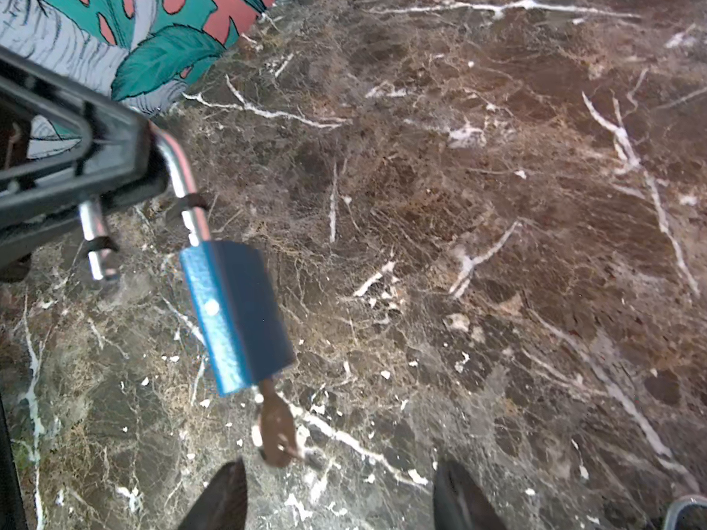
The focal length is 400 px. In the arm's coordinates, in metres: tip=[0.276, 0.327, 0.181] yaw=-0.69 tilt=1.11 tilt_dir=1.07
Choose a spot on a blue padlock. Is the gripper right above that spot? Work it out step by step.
Blue padlock: pixel (234, 316)
Going straight down, the gripper lands at: (439, 523)
Error right in the picture ≈ -0.013 m
Error up in the picture ≈ 0.030 m
Picture right, in the arm's axes = (cos(yaw), sin(yaw)) = (cos(-0.69), sin(-0.69)) = (0.771, -0.637)
Picture up, in the arm's axes = (-sin(yaw), cos(yaw)) = (0.637, 0.771)
Move = error right · picture right + error up · picture up = -0.013 · (0.771, -0.637) + 0.030 · (0.637, 0.771) = (0.009, 0.031) m
New position = tip + move = (0.276, 0.327) + (0.009, 0.031) = (0.285, 0.358) m
Length of the move = √(0.009² + 0.031²) = 0.032 m
Lined up (within 0.02 m)? 0.032 ≥ 0.02, so no
